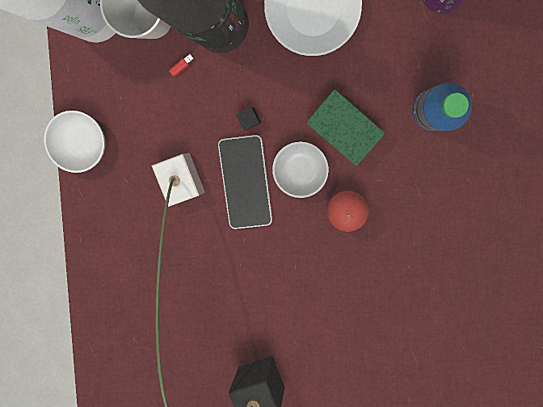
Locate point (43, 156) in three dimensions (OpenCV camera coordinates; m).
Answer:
(-0.733, -0.152, 1.634)

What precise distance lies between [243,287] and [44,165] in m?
1.107

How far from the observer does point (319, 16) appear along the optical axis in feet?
2.393

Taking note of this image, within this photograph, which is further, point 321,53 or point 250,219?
point 250,219

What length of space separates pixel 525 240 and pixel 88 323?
732mm

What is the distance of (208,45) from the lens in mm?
693

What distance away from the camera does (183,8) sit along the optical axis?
518 mm

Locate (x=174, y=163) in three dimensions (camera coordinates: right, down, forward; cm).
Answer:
(-14.5, -6.0, 75.2)

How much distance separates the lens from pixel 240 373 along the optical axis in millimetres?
801

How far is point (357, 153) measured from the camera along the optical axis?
2.382 ft

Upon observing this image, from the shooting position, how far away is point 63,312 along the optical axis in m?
1.708

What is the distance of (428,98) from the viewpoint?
2.078 feet

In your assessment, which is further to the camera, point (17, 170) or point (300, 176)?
point (17, 170)

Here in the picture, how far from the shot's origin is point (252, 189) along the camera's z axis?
776 mm

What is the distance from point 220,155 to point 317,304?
0.943ft

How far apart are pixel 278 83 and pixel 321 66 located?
70mm

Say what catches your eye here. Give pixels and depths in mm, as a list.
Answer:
- sponge [345,127]: 723 mm
- block [248,119]: 742 mm
- bowl [300,169]: 767 mm
- bottle [442,107]: 605 mm

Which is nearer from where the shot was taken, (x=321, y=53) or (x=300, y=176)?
(x=321, y=53)
